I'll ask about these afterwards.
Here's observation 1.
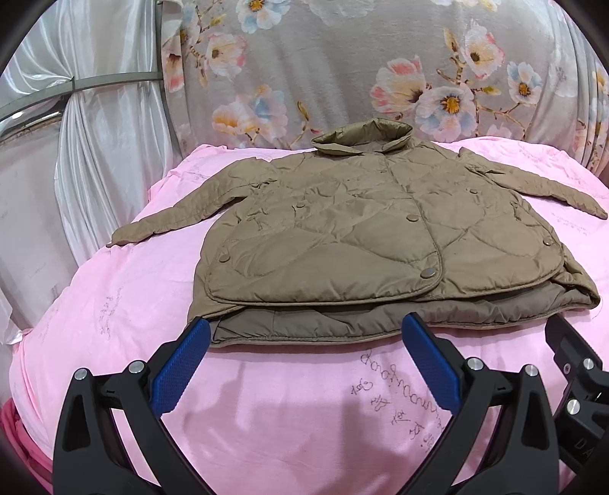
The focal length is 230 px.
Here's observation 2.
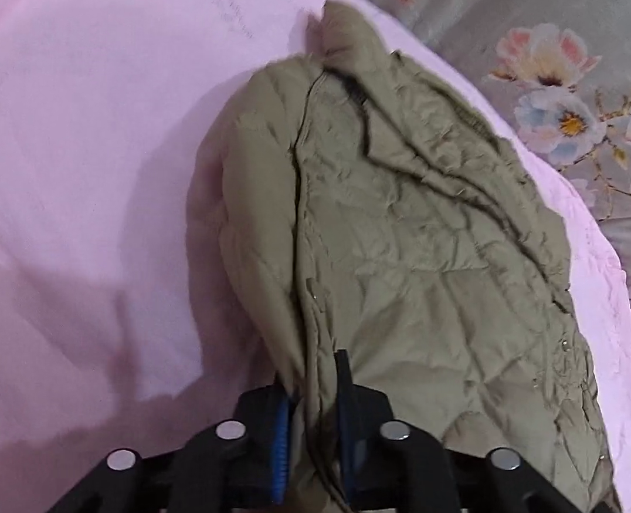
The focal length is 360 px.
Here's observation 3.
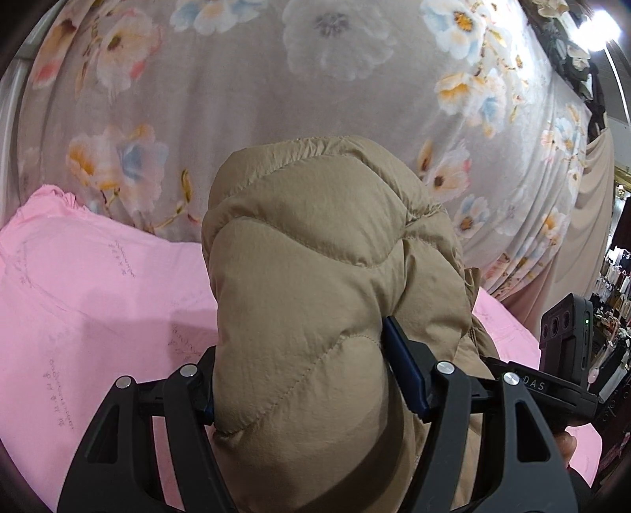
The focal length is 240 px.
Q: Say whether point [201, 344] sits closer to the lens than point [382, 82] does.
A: yep
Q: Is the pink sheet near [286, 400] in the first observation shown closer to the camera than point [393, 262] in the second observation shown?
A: yep
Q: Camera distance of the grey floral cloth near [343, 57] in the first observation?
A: approximately 495 millimetres
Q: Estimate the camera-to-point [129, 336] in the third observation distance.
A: approximately 257 millimetres
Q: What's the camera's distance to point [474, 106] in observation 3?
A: approximately 427 millimetres
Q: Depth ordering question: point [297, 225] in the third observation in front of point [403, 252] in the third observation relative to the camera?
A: yep
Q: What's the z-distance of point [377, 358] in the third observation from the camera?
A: approximately 94 millimetres
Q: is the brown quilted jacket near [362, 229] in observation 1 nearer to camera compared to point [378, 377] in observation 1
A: nope
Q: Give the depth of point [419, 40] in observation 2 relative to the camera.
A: approximately 617 millimetres
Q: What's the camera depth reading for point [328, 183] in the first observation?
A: approximately 398 millimetres
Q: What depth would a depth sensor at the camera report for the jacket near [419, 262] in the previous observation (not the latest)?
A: approximately 236 millimetres
